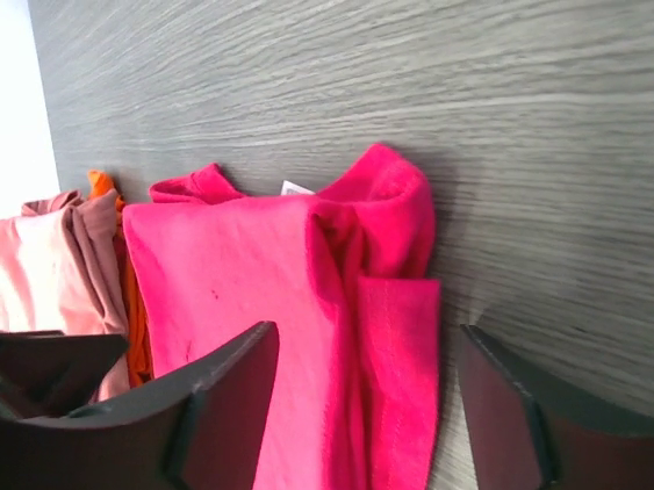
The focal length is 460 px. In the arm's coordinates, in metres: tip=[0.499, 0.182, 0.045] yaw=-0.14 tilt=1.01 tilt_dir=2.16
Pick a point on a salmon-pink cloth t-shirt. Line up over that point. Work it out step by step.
Salmon-pink cloth t-shirt: at (329, 264)
Going straight down, the gripper lands at: (373, 330)
Offset right in the picture ≈ -0.012 m
Offset up in the picture ≈ 0.023 m
Picture right, in the arm's axes = (cos(yaw), sin(yaw)) = (cos(-0.14), sin(-0.14)) = (0.990, -0.140)
Picture up, in the arm's axes = (-sin(yaw), cos(yaw)) = (0.140, 0.990)
Move = offset right · picture right + offset up · picture up = -0.012 · (0.990, -0.140) + 0.023 · (0.140, 0.990) = (-0.009, 0.024) m
Goal = tip + move = (0.499, 0.182) + (-0.009, 0.024) = (0.490, 0.206) m
Distance to move = √((-0.009)² + 0.024²) = 0.026 m
Lined up to begin with (within 0.02 m)? 0.026 ≥ 0.02, so no
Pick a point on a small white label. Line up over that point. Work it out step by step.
Small white label: at (290, 186)
Going straight down, the gripper lands at: (373, 330)
Offset right in the picture ≈ -0.076 m
Offset up in the picture ≈ 0.048 m
Picture right, in the arm's axes = (cos(yaw), sin(yaw)) = (cos(-0.14), sin(-0.14)) = (0.990, -0.140)
Picture up, in the arm's axes = (-sin(yaw), cos(yaw)) = (0.140, 0.990)
Move = offset right · picture right + offset up · picture up = -0.076 · (0.990, -0.140) + 0.048 · (0.140, 0.990) = (-0.069, 0.058) m
Goal = tip + move = (0.499, 0.182) + (-0.069, 0.058) = (0.430, 0.240) m
Distance to move = √((-0.069)² + 0.058²) = 0.090 m
Lined up to begin with (within 0.02 m)? 0.090 ≥ 0.02, so no
